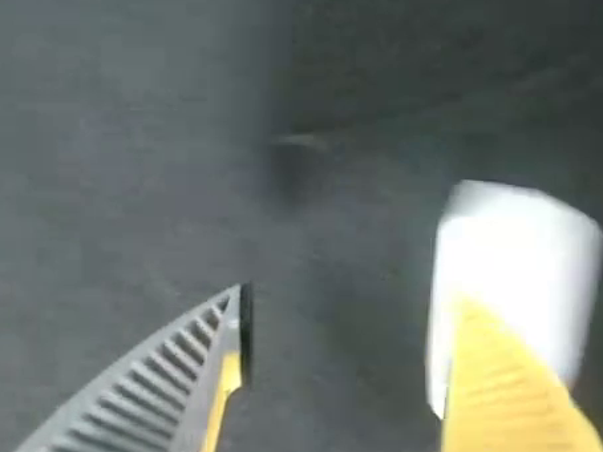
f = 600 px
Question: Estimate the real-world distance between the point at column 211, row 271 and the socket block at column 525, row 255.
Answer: 6.6 centimeters

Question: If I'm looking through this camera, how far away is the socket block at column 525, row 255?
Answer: 12.5 centimeters

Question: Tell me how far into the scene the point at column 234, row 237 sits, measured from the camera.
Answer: 12.9 centimeters

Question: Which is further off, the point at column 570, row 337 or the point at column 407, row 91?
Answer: the point at column 570, row 337

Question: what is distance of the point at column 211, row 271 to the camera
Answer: 13.3 centimeters

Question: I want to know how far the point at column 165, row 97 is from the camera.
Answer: 11.6 centimeters

